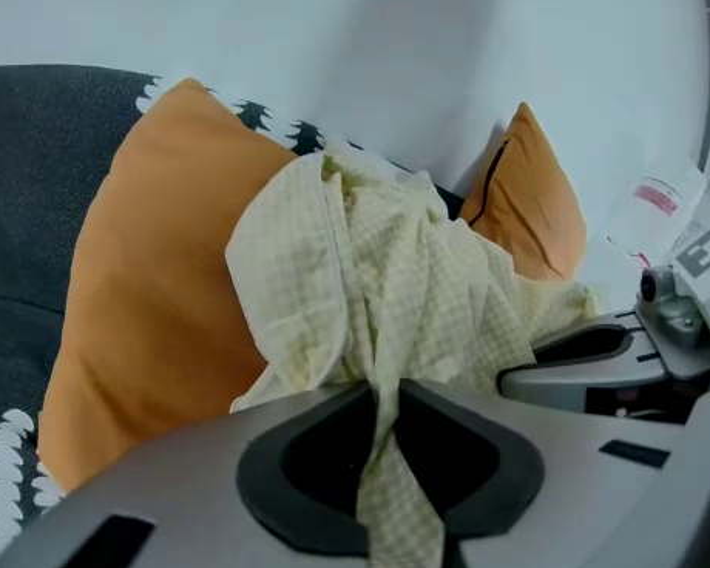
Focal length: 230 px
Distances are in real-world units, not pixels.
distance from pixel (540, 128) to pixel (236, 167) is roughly 43.9cm
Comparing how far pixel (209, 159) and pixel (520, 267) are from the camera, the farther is pixel (520, 267).
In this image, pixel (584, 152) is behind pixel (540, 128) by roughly 11.7cm.
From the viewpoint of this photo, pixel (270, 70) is 20.5cm away.
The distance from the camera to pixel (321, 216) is 12.0cm.
